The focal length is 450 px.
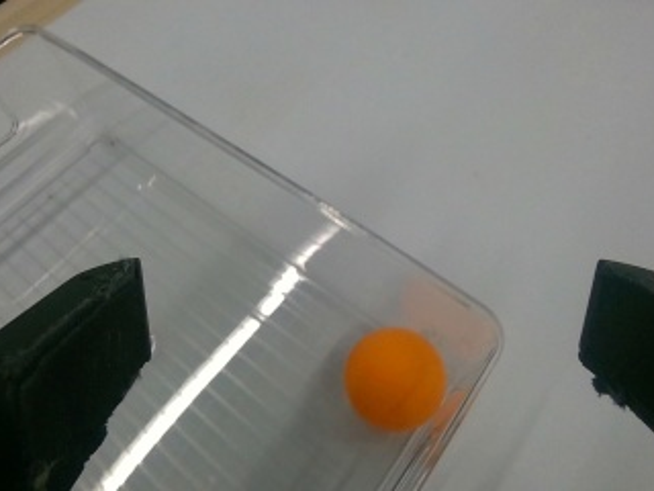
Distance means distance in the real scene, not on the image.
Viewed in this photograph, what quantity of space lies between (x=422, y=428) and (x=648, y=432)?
0.316 feet

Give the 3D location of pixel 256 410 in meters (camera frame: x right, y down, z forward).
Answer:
(-0.032, 0.075, 0.201)

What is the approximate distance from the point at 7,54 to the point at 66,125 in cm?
8.2

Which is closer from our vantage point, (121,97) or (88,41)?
(121,97)

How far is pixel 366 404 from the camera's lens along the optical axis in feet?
0.599

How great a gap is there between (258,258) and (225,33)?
0.187m

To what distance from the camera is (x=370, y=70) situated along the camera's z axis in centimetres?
29.6

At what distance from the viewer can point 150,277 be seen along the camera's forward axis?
23.4 centimetres

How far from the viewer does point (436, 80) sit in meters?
0.288

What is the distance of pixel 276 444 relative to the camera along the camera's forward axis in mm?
194

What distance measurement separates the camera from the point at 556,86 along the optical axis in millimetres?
279

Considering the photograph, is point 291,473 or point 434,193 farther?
point 434,193

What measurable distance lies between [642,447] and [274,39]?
31.5cm

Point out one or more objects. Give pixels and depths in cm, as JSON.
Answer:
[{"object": "ball", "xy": [395, 377], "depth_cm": 18.0}, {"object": "tray wall", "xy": [199, 144], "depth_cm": 18.9}]

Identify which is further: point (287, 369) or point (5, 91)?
point (5, 91)

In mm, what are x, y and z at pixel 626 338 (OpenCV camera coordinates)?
(53, 17, 79)

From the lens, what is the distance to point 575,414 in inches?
7.60

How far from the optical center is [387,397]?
18.0 cm
